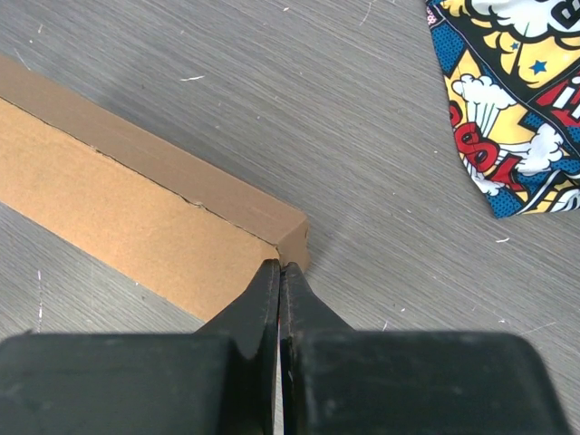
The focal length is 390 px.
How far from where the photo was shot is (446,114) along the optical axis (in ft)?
1.255

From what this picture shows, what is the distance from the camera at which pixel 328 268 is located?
1.194 feet

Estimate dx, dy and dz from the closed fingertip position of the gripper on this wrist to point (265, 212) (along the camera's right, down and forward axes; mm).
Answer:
(-6, -22, 22)

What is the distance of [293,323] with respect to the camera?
8.5 cm

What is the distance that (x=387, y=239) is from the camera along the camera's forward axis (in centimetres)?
36.6

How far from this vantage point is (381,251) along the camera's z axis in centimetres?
36.4

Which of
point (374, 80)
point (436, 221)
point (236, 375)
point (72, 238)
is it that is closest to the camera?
point (236, 375)

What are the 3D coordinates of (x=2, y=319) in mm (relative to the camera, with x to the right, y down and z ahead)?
(-281, 100, 375)

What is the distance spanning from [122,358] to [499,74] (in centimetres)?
43.8

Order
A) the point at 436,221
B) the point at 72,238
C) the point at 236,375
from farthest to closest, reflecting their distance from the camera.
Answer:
the point at 436,221, the point at 72,238, the point at 236,375

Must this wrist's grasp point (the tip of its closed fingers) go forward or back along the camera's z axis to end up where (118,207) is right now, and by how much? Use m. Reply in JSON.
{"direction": "forward", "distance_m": 0.044}

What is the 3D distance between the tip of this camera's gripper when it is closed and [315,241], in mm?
222

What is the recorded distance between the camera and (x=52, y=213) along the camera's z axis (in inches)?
7.79

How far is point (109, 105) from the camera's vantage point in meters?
0.407

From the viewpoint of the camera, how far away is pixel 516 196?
346 mm

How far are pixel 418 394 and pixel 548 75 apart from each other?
1.407 ft

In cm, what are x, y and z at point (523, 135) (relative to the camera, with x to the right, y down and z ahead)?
(21.5, -7.5, 36.1)

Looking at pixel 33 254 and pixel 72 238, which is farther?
pixel 33 254

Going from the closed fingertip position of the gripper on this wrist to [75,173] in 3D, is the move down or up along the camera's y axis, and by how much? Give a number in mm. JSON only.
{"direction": "up", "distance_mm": 42}

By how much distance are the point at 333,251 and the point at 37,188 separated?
24.4 cm

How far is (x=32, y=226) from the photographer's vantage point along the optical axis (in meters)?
0.390

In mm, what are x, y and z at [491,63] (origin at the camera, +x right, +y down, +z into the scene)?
(197, -150, 382)

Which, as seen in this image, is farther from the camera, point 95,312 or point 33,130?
point 95,312

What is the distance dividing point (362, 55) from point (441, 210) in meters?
0.175

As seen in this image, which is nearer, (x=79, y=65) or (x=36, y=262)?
(x=36, y=262)

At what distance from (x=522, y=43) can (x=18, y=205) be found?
43.1 cm

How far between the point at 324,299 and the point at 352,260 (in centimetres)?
4.4
